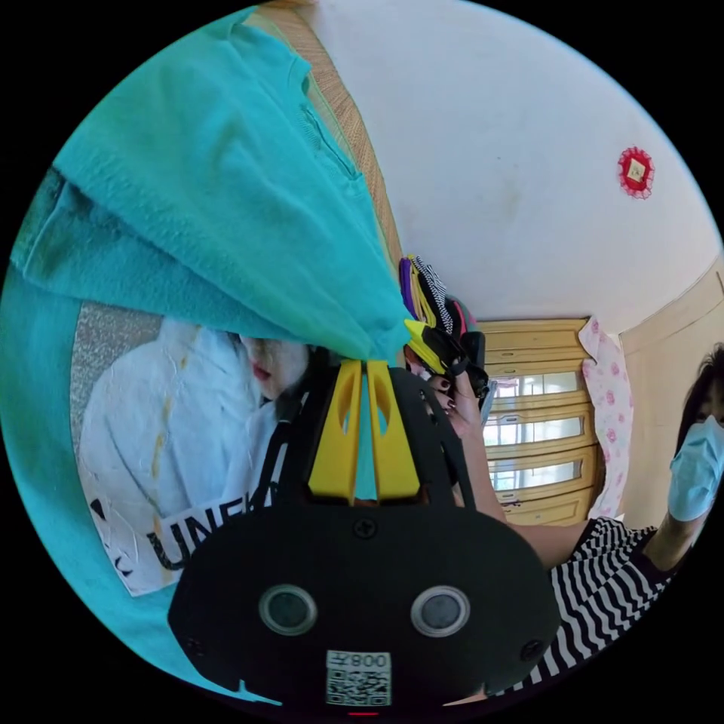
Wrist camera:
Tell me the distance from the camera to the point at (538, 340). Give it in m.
1.89
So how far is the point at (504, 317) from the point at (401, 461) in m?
2.58
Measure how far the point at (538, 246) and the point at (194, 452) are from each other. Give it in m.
1.79
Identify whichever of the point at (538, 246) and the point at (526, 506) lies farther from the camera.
point at (526, 506)
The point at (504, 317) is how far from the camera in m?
2.05
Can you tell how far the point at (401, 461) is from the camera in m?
0.07
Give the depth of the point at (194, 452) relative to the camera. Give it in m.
0.10
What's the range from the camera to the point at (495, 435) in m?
1.95
